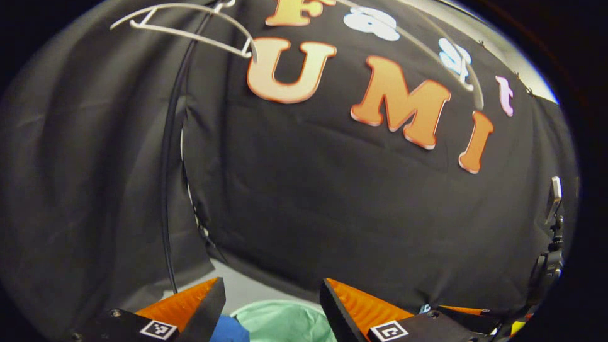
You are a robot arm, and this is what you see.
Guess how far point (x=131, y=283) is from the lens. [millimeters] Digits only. 520
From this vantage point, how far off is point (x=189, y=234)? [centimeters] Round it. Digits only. 84
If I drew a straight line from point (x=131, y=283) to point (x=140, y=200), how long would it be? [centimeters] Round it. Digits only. 48
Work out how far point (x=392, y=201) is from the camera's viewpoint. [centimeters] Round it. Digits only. 76
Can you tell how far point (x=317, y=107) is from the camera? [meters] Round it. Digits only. 0.71
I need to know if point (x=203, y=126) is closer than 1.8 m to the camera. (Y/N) Y
